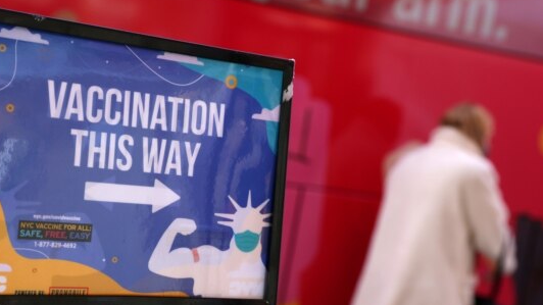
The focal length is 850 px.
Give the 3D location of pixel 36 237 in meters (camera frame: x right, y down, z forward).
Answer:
(-0.29, 0.10, 1.03)

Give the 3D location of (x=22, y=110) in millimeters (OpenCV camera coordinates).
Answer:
(-302, -51, 1023)

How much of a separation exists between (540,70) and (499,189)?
1.60 feet

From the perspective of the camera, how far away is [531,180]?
3.36 meters

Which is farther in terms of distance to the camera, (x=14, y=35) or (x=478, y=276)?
(x=478, y=276)

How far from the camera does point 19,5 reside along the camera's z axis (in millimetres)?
2546

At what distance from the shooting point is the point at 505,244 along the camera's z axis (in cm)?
267

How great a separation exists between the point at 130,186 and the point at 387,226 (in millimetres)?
1813

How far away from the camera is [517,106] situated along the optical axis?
10.8 feet

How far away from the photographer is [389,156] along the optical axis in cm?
311

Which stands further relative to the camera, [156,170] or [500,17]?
[500,17]

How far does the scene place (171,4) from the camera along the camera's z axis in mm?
2740

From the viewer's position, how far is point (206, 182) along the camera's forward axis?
3.71ft

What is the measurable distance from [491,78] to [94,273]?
8.06ft

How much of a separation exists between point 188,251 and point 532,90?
2493 mm

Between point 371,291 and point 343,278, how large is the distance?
0.92 feet

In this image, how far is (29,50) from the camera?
3.37 feet

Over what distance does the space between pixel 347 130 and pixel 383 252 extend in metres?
0.49

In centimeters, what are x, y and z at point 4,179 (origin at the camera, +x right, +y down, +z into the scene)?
(-32, 3, 101)

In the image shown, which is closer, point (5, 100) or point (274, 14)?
point (5, 100)

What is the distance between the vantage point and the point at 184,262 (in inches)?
43.7
